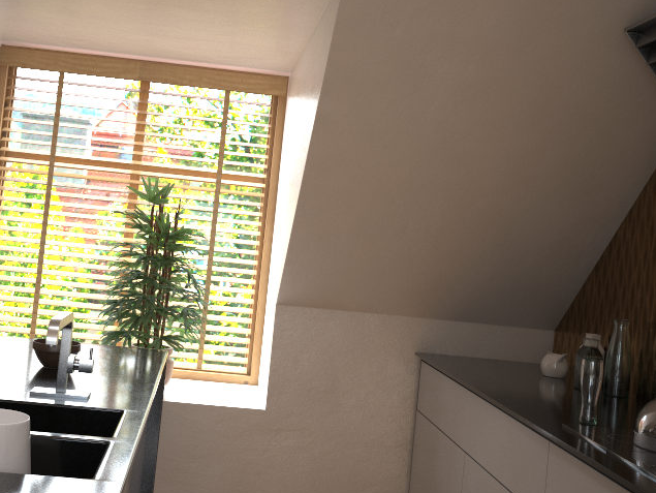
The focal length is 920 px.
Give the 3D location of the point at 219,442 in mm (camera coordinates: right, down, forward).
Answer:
(-474, 851, 4021)

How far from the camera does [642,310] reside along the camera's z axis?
3.40m

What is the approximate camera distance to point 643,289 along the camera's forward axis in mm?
3408

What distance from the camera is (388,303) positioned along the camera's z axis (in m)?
4.04

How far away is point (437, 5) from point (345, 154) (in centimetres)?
71

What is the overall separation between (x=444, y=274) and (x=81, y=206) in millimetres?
1833

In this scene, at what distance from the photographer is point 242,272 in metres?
4.57

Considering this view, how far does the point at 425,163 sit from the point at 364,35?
638mm

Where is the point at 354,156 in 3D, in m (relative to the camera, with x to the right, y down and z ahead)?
(0.10, -0.33, 3.32)

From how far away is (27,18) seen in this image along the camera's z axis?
377 cm

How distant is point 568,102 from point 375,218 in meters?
0.87

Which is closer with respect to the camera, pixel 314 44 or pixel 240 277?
pixel 314 44

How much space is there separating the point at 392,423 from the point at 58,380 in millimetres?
2063

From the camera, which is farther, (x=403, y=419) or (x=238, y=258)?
(x=238, y=258)

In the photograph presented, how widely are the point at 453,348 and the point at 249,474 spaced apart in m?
1.05

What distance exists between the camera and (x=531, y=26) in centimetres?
287

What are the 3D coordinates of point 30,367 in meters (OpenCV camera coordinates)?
(-0.89, 0.36, 2.72)

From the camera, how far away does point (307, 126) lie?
3.41 metres

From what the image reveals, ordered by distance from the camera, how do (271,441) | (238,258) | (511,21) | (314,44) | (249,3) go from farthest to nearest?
(238,258), (271,441), (314,44), (249,3), (511,21)

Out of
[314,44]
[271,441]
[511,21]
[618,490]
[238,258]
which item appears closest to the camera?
[618,490]

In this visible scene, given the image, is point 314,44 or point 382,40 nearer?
point 382,40

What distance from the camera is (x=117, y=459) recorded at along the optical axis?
1806 millimetres

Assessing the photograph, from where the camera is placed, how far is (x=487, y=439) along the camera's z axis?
10.2 ft
